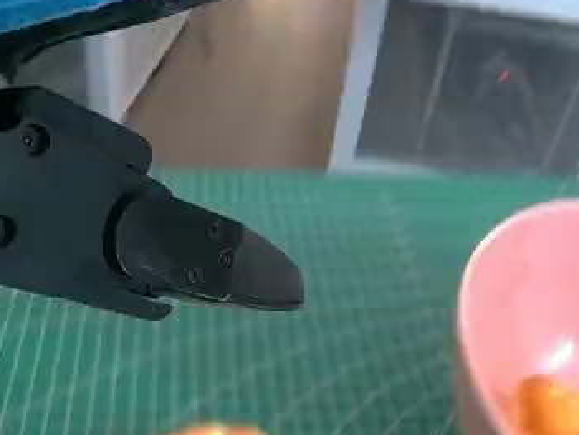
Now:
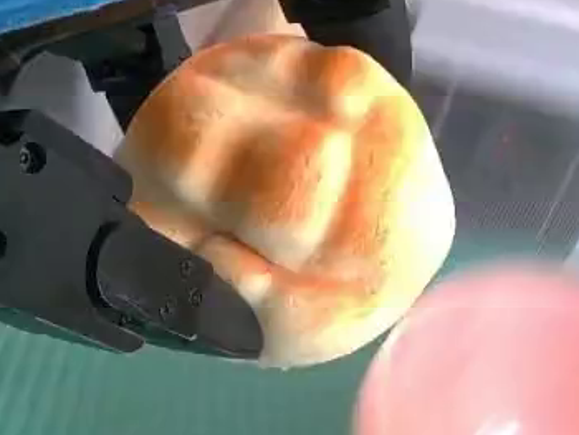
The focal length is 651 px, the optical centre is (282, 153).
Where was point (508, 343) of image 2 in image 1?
[555, 263]
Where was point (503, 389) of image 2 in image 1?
[553, 304]
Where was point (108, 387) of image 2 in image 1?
[200, 338]
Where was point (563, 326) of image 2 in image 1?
out of view
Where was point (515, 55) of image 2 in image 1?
out of view
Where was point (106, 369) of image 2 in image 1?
[195, 322]
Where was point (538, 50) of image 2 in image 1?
out of view
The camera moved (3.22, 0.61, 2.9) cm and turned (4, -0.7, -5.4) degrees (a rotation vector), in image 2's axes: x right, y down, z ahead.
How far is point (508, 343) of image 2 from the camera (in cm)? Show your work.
Match in image 1: (555, 263)
Lens distortion: small
With the camera's turn undone = (555, 263) rotated by (-4, 0.7, 5.4) degrees = (555, 337)
Parallax in x = 555 - 508 = 47 px
Pixels from centre = 555 - 282 = 273 px
Depth = (focal length * move right - pixels from centre * move ahead) / parallax = (651 * 3.22 - 273 * 2.9) / 47 = (2096.22 - 791.7) / 47 = 1304.52 / 47 = 27.8 cm
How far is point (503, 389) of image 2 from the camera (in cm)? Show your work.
Match in image 1: (553, 304)
Lens distortion: small
With the camera's turn undone = (553, 304) rotated by (-4, 0.7, 5.4) degrees = (550, 380)
Parallax in x = 550 - 503 = 47 px
Pixels from centre = 550 - 282 = 268 px
Depth = (focal length * move right - pixels from centre * move ahead) / parallax = (651 * 3.22 - 268 * 2.9) / 47 = (2096.22 - 777.2) / 47 = 1319.02 / 47 = 28.1 cm
